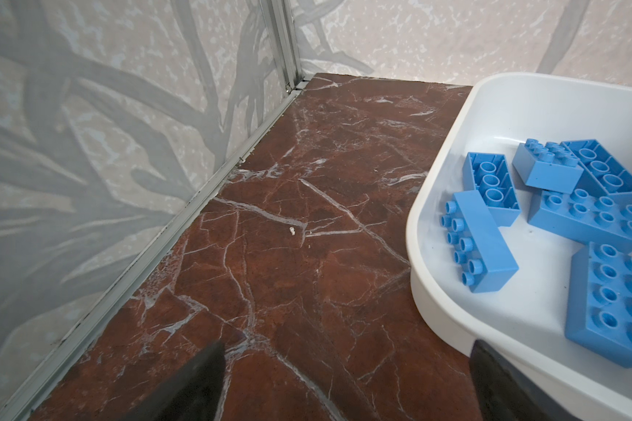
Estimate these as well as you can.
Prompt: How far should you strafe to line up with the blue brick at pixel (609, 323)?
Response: right by 6.0 inches

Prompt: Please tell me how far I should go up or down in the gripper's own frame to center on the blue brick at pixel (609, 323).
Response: down by 1.1 inches

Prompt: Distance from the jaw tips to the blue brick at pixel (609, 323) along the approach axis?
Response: 1.5 inches

